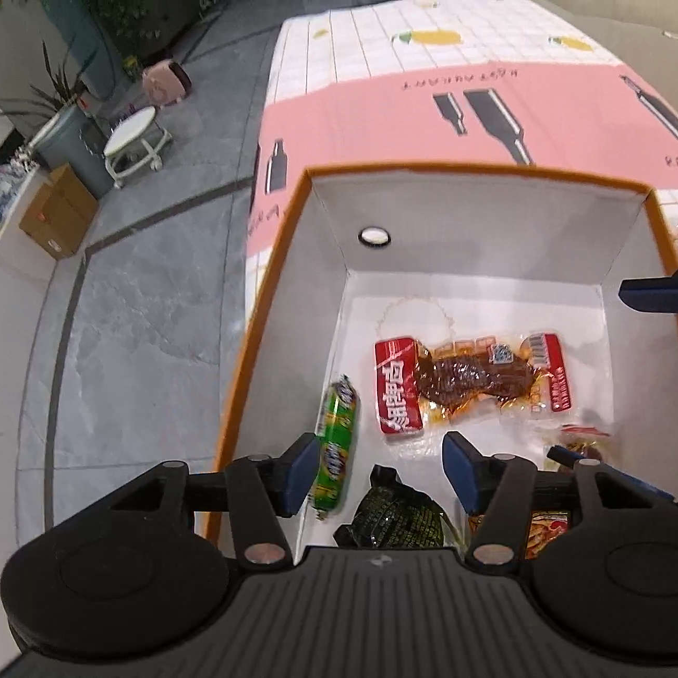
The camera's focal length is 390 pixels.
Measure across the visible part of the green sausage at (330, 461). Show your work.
Real span ≈ 10.0 cm
Edges: (321, 519), (345, 375)
Span in pixels = √((345 - 321)² + (519 - 375)²) = 146 px
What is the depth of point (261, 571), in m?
0.054
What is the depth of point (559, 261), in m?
0.259
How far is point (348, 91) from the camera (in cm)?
45.2
